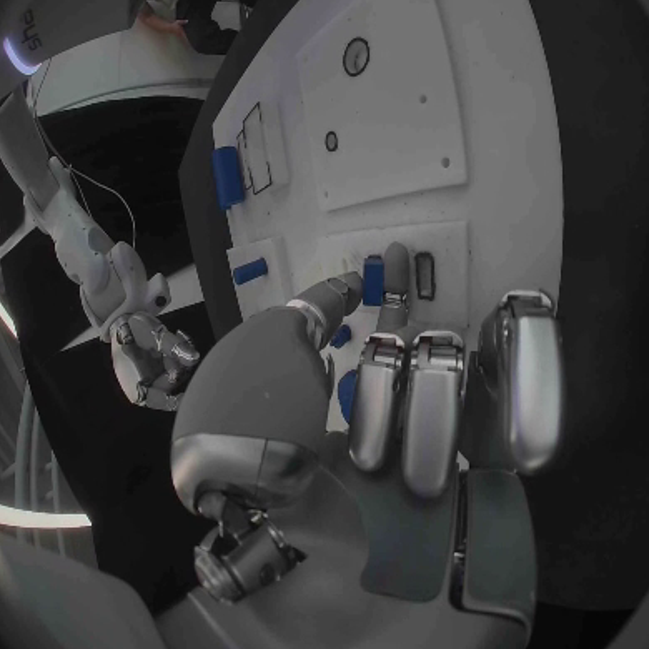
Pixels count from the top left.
Operator: Along the viewing direction, how far away is point (353,237)?
Robot: 15.0 cm.
Operator: Along the viewing direction, how far away is point (368,197)?
Robot: 13.0 cm.
Operator: Along the viewing direction, how far away is point (375,257)?
Robot: 13.8 cm.
Operator: Along the viewing direction, how far away is point (516,99)?
Robot: 5.9 cm.
Operator: Along the viewing direction, how far away is point (288,262)?
Robot: 23.3 cm.
Operator: Along the viewing direction, how far away is point (385,391)?
Robot: 7.2 cm.
Operator: From where this photo was taken, how far away is point (426,82)?
Robot: 8.0 cm.
